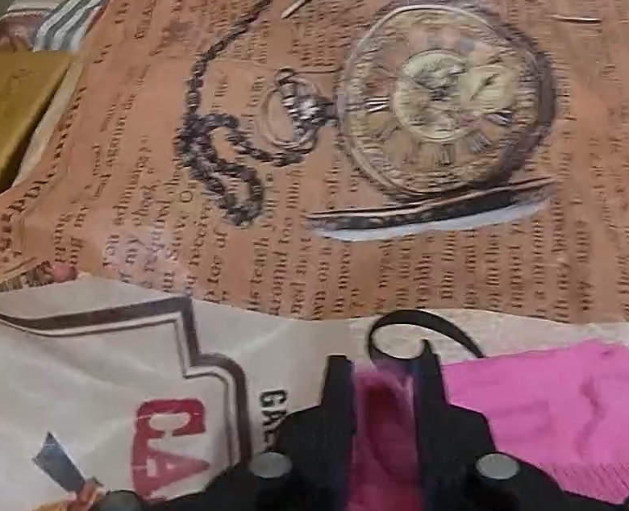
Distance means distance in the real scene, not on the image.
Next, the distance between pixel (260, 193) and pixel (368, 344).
Around 10.0 cm.
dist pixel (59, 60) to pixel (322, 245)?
Around 32.3 cm.
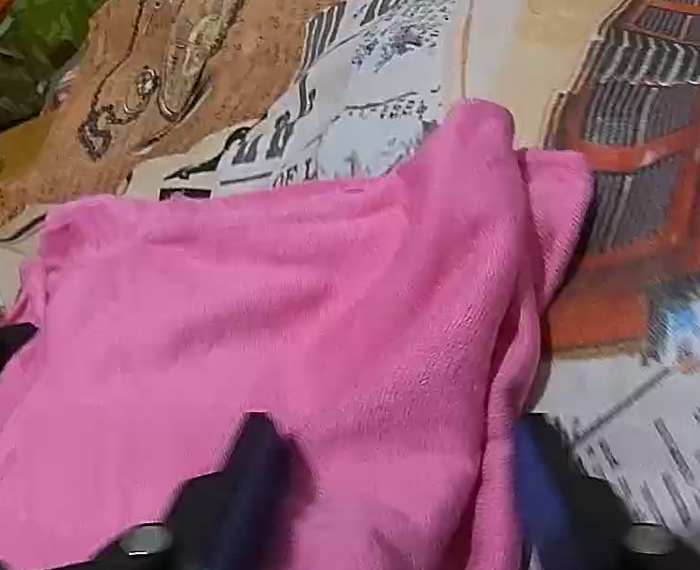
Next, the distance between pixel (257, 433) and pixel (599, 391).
Around 6.9 cm.
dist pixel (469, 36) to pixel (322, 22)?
Around 15.3 cm.
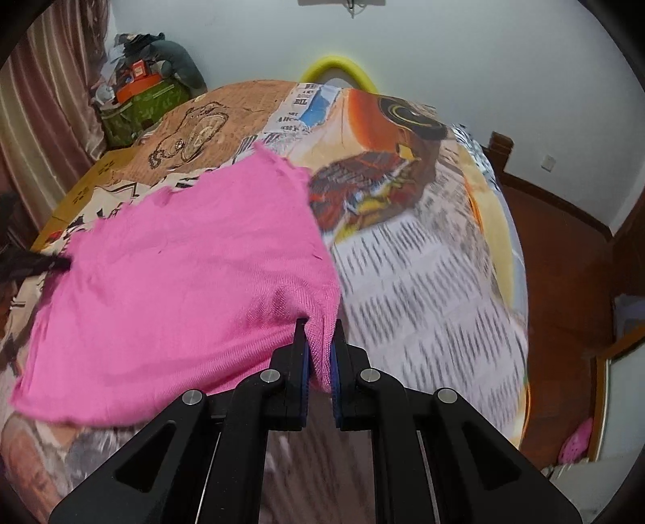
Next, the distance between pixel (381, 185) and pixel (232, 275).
Around 19.8 cm.
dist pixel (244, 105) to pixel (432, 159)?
Around 42.6 cm.
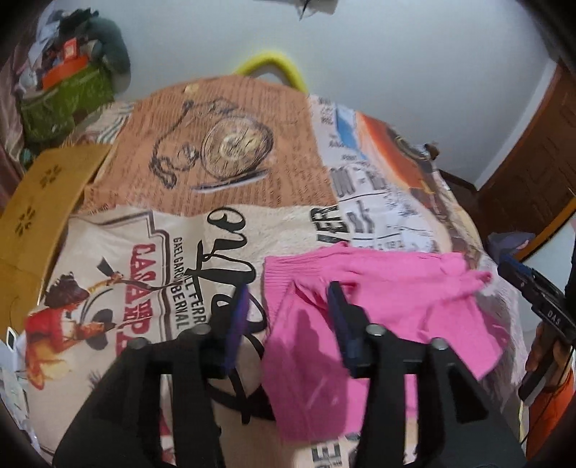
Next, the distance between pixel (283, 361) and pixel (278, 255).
Around 11.1 cm.
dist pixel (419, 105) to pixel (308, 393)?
Around 158.5 cm.
